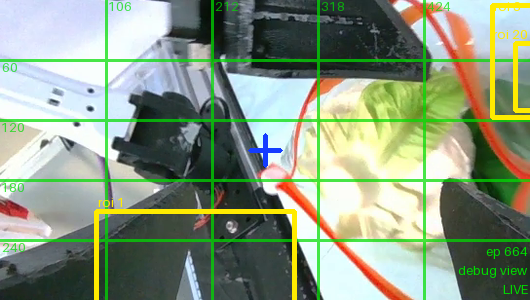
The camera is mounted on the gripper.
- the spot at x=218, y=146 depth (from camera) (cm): 52.4
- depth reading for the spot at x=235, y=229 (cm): 49.2
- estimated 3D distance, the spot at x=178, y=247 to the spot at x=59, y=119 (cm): 31.6
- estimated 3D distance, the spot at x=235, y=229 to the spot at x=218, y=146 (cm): 10.3
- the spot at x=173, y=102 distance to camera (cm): 44.7
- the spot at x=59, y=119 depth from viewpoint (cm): 40.3
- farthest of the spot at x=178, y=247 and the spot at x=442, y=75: spot at x=442, y=75
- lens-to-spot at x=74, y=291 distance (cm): 8.1
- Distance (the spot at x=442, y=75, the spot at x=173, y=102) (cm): 31.0
